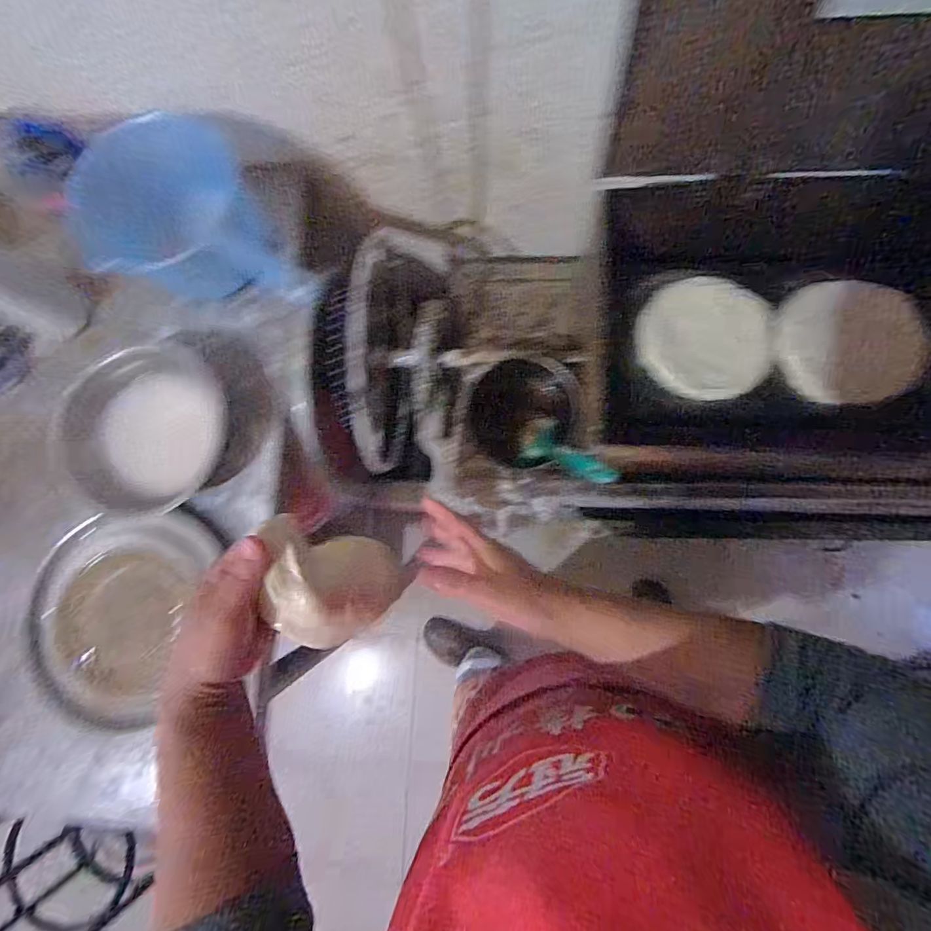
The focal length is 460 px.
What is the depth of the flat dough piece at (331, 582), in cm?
37.3
